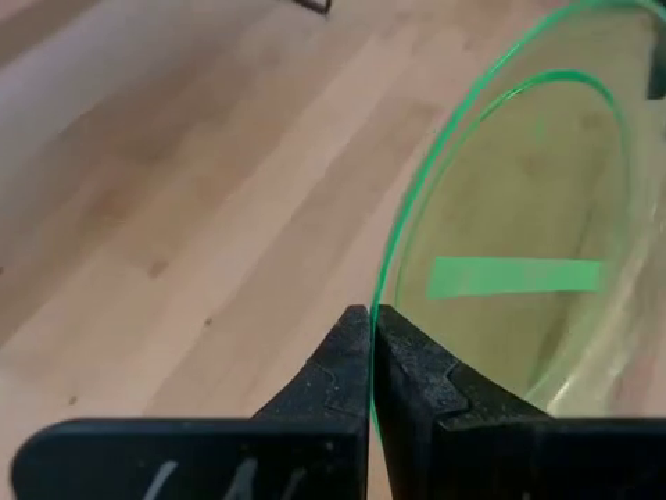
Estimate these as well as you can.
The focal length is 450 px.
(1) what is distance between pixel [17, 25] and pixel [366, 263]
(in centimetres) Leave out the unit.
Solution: 36.6
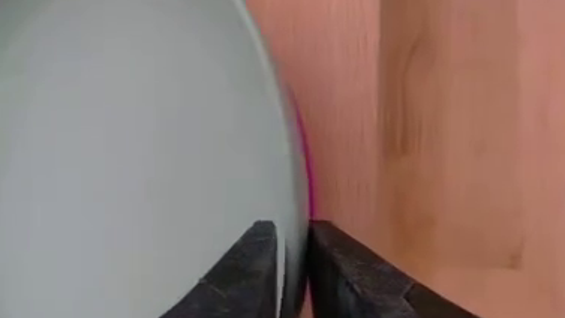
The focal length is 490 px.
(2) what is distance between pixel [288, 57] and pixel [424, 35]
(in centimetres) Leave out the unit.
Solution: 16.1
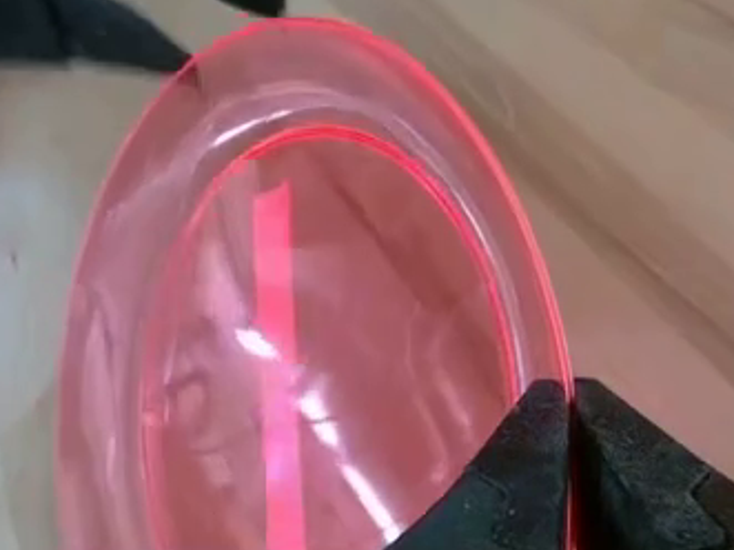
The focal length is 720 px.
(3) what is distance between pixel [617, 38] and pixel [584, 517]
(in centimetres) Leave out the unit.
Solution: 16.8
